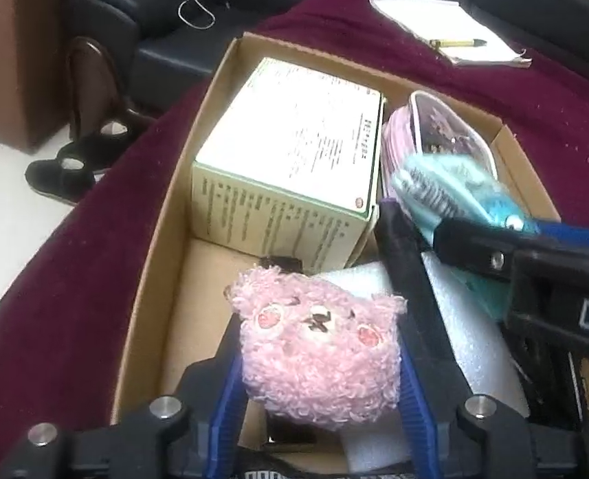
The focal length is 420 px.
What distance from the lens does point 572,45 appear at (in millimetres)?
1201

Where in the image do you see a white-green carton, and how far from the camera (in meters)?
(297,158), 0.169 meters

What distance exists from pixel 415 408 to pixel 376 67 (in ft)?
1.129

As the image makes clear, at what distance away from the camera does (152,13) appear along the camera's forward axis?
1.010 metres

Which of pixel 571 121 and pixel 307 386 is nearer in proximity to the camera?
pixel 307 386

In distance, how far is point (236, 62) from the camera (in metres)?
0.247

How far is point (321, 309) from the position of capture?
0.363 ft

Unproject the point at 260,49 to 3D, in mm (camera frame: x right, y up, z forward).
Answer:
(-23, 120, 248)

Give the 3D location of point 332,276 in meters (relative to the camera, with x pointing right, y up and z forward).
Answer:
(0.015, -0.015, 0.169)

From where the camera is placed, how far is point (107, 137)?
1206 mm

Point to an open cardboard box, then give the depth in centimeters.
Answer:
[160, 247], 14.2 centimeters

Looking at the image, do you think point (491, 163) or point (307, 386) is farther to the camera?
point (491, 163)

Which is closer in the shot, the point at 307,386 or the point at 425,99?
the point at 307,386

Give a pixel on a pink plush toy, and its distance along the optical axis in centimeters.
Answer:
(318,357), 10.0 centimeters

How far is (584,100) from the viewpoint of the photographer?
0.502 meters

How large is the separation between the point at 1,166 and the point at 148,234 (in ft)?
4.383

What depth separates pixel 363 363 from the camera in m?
0.098

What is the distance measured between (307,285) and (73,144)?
129.1cm

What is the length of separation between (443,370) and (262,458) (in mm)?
61

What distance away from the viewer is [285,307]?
112mm
